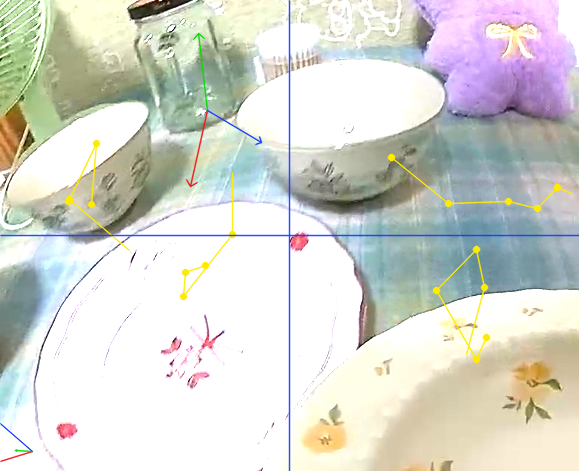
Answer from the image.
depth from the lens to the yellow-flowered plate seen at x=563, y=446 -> 12.1 cm
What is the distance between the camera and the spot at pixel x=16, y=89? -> 35.7 cm
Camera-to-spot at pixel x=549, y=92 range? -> 34.9 cm
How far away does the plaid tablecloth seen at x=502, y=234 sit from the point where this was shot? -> 26.8 cm
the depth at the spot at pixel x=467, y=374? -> 12.9 cm
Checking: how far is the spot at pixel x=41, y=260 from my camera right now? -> 36.1 cm
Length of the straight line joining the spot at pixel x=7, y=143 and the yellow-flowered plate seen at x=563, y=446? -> 71.5 cm
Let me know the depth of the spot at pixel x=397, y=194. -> 31.4 cm
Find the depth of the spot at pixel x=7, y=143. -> 58.3 cm
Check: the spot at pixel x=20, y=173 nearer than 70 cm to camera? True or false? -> True
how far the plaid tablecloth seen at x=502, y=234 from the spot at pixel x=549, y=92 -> 17.7 cm
